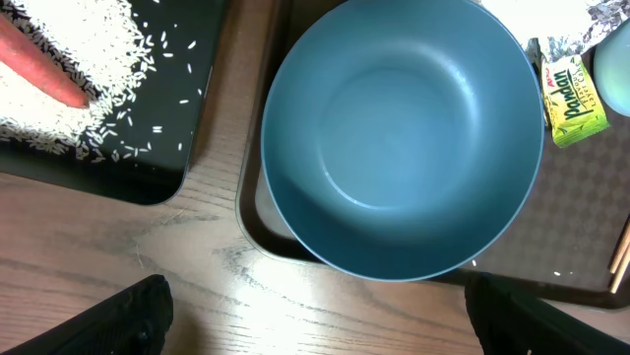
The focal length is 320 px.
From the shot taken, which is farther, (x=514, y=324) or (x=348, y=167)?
(x=348, y=167)

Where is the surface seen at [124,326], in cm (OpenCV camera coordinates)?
(-4.7, 3.6, 7.7)

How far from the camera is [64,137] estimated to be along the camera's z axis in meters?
0.237

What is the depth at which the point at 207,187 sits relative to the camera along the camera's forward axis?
260 millimetres

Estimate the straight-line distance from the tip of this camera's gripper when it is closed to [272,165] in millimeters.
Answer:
135

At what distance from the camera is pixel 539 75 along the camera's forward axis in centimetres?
26.0

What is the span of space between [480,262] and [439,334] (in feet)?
0.268

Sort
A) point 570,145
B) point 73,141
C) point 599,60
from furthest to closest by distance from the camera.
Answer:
point 570,145, point 599,60, point 73,141

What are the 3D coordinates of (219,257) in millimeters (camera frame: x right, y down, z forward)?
(-84, 68, 272)

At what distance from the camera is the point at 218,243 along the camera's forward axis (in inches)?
10.61

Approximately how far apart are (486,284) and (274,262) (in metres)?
0.216

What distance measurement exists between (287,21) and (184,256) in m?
0.208

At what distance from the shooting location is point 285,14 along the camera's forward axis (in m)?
0.242

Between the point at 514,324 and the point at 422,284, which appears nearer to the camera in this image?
the point at 514,324

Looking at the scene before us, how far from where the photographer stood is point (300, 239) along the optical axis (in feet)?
0.739

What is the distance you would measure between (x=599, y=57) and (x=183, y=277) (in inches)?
15.43

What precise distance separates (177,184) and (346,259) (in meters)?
0.145

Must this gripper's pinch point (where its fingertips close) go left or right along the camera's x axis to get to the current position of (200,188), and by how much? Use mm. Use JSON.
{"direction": "left", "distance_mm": 94}

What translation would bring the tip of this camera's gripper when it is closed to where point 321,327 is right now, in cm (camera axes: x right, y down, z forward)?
(0.4, 10.4, 20.0)

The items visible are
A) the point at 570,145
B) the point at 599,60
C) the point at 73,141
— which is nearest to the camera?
the point at 73,141

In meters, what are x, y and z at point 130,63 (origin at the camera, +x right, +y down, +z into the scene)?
(-0.138, -0.085, 0.234)

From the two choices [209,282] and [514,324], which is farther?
[209,282]

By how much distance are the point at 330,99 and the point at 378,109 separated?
41 millimetres

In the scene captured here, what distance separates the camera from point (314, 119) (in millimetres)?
250

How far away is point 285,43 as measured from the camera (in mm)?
246

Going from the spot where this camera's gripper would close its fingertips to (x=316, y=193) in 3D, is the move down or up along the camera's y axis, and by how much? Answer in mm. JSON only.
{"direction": "up", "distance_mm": 21}

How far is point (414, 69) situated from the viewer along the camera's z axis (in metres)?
0.255
